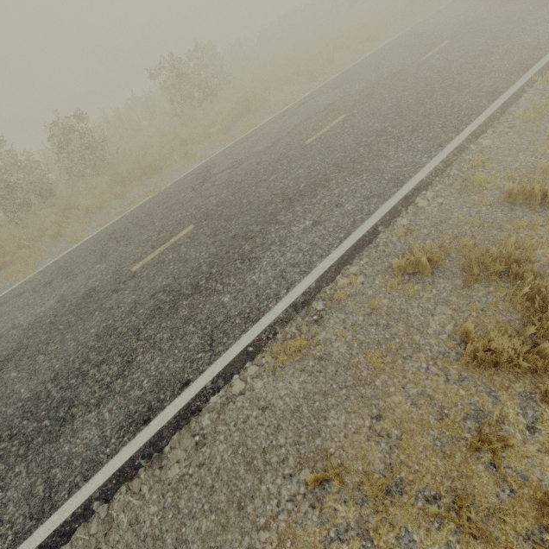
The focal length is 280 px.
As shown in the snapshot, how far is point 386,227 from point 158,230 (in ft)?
18.3

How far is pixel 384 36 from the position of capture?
14595mm

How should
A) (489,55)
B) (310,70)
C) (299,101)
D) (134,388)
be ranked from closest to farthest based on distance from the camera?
(134,388)
(489,55)
(299,101)
(310,70)

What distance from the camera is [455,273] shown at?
410 cm

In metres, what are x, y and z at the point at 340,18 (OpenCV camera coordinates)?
(5.20, -20.12, 21.72)

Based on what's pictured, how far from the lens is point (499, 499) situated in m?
2.48

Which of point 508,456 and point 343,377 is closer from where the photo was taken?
point 508,456

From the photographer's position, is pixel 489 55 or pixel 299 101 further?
pixel 299 101

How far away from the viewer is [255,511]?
296cm

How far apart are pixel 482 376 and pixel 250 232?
4.53 metres

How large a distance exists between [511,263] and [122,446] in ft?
19.3

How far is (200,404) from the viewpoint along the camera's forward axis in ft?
12.8

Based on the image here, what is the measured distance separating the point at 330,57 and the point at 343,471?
17370mm

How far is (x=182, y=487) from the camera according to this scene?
3328 millimetres

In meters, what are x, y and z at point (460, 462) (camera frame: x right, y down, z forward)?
(1.83, 1.85, 2.72)

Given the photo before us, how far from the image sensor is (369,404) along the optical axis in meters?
3.30

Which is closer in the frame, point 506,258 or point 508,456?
point 508,456

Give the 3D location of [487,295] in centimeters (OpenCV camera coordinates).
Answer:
(288, 29, 373)

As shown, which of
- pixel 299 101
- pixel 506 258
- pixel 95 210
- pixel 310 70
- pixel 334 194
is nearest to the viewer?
pixel 506 258

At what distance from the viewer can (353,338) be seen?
12.8ft
